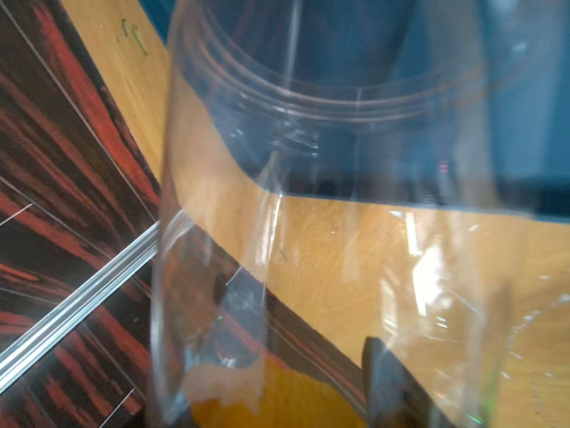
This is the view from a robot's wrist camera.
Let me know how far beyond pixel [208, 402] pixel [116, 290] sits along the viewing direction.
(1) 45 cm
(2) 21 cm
(1)
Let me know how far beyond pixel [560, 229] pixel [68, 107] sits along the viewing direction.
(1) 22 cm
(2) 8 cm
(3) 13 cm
(1)
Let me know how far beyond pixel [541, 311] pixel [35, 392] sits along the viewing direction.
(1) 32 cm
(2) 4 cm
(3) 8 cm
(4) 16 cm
(1)
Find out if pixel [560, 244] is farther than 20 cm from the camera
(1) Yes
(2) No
(2)
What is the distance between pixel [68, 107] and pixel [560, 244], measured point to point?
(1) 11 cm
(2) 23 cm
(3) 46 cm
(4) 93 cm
(3)
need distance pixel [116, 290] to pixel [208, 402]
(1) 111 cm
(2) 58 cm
(2)
